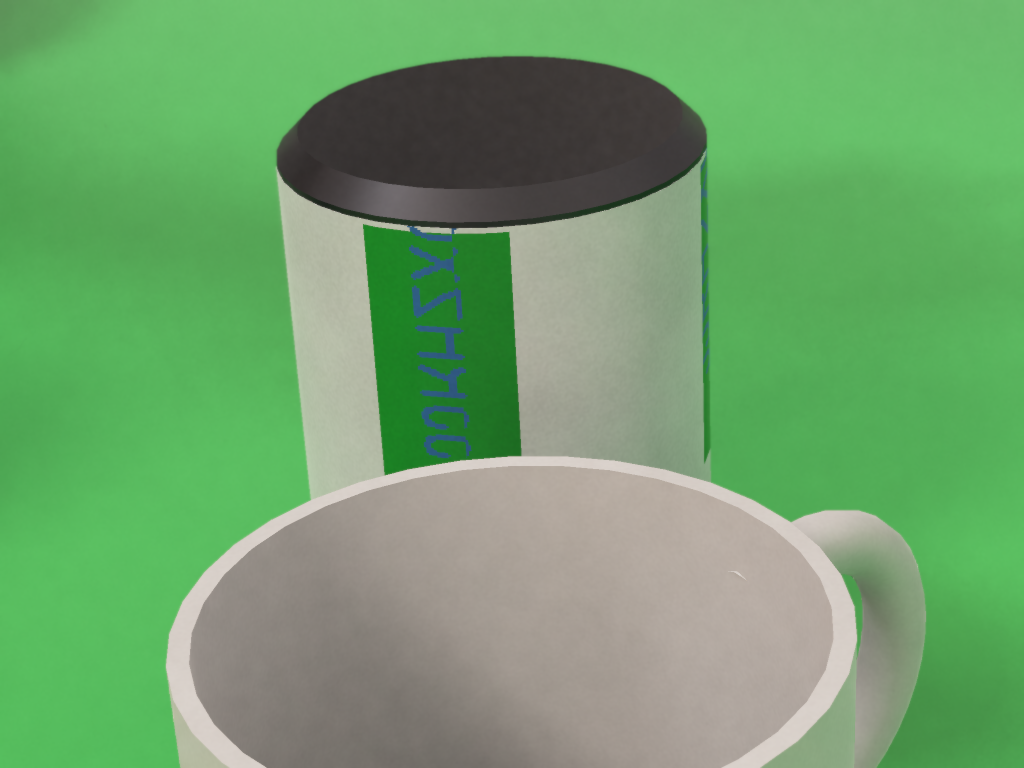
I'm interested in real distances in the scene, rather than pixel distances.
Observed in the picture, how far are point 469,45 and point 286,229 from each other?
405 mm

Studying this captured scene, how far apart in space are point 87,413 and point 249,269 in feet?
0.288

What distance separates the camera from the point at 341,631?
335 millimetres

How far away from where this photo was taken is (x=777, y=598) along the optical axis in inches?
12.46

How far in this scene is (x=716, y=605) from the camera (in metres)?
0.329

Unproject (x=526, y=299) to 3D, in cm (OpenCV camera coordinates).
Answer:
(0.2, -1.4, 35.4)

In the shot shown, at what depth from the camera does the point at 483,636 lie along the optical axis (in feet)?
1.135

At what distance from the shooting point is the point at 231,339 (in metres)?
0.564

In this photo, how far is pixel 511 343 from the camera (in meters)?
0.357

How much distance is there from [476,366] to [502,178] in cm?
3.1

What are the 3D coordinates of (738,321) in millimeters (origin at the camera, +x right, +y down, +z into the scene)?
(57, -16, 559)

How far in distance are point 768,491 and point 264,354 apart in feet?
0.468

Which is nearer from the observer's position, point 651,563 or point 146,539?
point 651,563

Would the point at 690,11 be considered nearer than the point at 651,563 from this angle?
No

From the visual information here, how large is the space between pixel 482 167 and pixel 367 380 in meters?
0.041

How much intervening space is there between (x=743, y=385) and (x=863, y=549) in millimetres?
195

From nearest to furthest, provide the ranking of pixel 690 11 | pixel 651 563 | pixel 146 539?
pixel 651 563 → pixel 146 539 → pixel 690 11

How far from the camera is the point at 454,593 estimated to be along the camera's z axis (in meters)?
0.341

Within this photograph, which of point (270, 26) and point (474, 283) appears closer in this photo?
point (474, 283)

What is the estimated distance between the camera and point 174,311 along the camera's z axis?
0.581 metres

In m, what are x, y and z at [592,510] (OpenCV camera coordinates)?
(0.012, 0.019, 0.334)

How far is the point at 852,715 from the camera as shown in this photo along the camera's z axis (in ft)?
0.945

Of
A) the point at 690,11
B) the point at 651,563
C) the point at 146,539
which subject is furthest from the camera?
the point at 690,11
